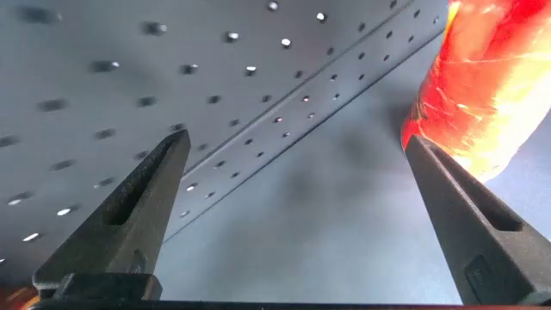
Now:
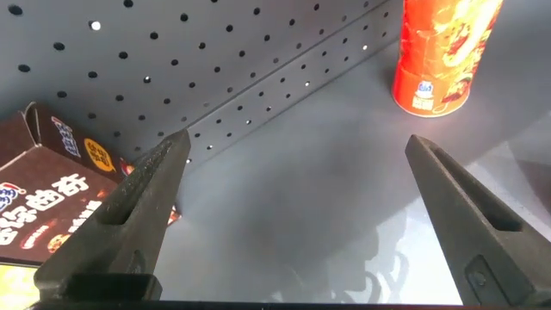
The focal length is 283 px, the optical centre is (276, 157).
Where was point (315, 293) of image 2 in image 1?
out of view
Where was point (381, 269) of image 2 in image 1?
out of view
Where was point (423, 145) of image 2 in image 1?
on the gripper
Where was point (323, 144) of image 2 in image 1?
[337, 209]
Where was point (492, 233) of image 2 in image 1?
on the gripper
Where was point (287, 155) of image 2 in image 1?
[288, 226]
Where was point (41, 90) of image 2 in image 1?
out of view
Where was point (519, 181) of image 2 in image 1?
out of view
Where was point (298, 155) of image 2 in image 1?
[303, 226]
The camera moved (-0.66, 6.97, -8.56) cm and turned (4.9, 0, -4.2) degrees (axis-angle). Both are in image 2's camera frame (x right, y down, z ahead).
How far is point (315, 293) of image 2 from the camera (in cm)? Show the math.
Match in image 1: out of view, so can't triangulate
Depth by eye ≈ 21.6 cm
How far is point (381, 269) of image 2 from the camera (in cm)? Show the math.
Match in image 1: out of view, so can't triangulate
Depth by eye ≈ 21.4 cm
